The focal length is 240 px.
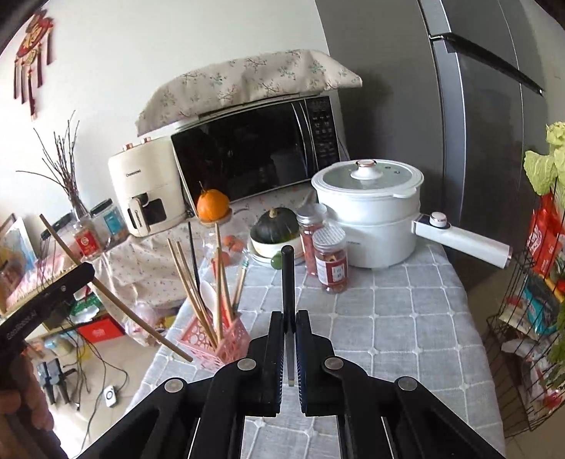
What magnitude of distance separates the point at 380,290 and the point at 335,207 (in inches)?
6.98

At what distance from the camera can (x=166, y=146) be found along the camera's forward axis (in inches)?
25.28

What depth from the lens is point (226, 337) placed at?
0.923 ft

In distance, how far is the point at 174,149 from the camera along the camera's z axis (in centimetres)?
55.1

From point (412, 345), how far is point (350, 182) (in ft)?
1.031

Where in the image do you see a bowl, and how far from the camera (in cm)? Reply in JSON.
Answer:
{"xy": [273, 249], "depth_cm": 49.6}

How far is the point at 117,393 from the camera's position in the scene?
0.573 meters

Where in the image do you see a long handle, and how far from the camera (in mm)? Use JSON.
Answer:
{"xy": [466, 245], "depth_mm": 324}

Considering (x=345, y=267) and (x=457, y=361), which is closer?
(x=457, y=361)

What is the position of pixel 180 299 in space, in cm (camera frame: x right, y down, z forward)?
(-34.3, 22.5, 71.3)

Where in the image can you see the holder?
[216, 343]

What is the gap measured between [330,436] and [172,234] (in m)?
0.679

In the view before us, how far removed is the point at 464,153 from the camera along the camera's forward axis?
15.63 inches

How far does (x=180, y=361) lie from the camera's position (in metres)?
0.357

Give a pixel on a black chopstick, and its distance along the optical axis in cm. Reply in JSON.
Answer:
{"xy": [288, 283], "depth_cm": 11.5}

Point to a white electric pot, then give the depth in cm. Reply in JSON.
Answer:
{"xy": [370, 210], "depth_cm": 38.7}

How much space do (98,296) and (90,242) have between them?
0.699 ft

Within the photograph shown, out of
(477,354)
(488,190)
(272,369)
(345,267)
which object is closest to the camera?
(272,369)

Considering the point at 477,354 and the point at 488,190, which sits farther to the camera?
the point at 488,190

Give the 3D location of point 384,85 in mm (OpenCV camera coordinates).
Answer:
(296, -447, 574)

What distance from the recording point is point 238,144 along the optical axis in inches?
23.44

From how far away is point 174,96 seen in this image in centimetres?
47.4

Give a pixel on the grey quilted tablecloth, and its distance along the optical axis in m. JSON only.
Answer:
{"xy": [385, 333], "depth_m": 0.328}
